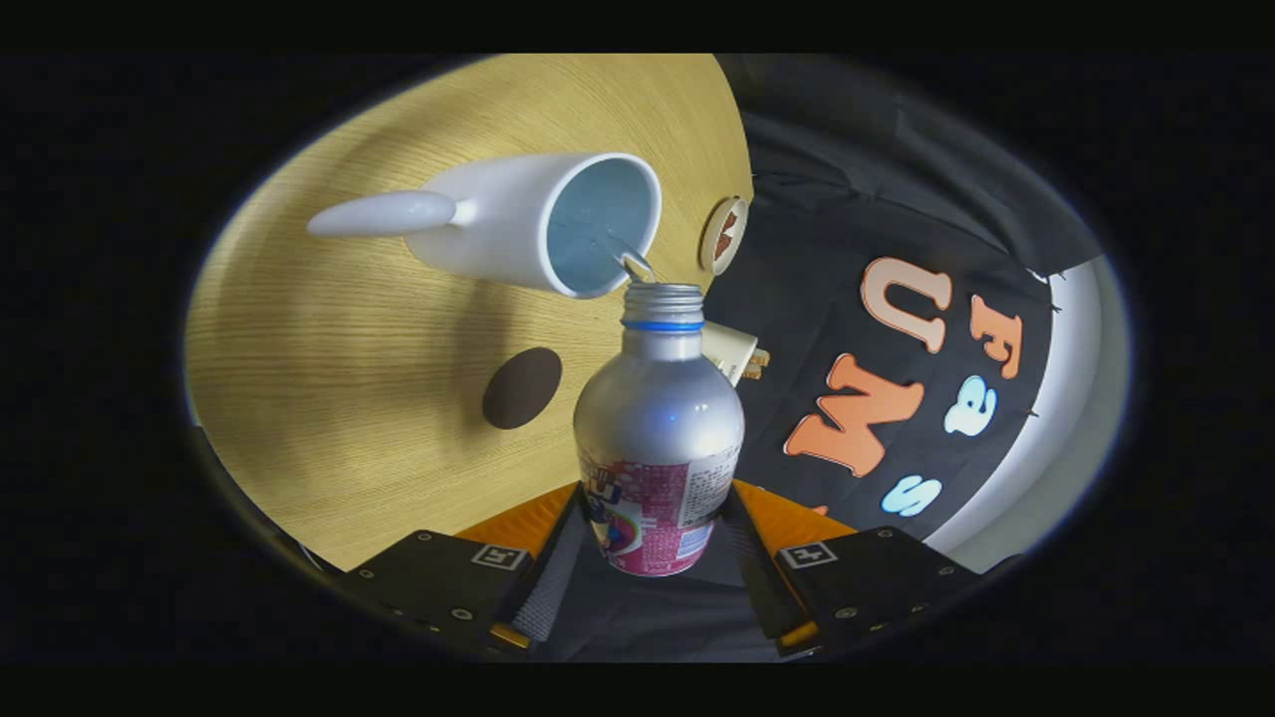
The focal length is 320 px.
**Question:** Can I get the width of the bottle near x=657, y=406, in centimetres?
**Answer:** About 6.2 cm across.

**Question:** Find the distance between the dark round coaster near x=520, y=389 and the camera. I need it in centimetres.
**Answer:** About 27.3 cm.

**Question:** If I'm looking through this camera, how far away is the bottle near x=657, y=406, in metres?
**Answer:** 0.101 m or so.

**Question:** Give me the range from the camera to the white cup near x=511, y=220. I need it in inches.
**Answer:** It's roughly 3.9 in from the lens.

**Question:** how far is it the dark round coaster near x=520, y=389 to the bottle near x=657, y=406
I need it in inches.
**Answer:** I'd say 8.2 in.

